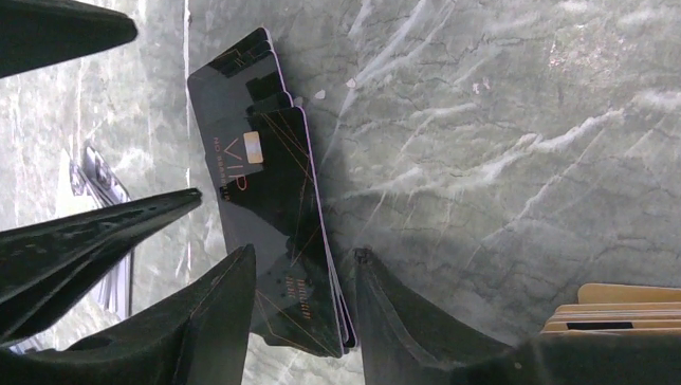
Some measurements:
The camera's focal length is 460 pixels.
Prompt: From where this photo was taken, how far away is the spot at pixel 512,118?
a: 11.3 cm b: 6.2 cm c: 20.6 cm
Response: a

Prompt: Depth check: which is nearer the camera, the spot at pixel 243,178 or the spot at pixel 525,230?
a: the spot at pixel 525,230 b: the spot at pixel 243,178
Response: a

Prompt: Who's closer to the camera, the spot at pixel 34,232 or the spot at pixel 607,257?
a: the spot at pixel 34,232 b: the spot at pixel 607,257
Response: b

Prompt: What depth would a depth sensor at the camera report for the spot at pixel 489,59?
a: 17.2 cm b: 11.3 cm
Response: b

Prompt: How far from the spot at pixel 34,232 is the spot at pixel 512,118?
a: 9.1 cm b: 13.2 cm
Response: b

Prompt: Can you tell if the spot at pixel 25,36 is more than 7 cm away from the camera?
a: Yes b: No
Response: a

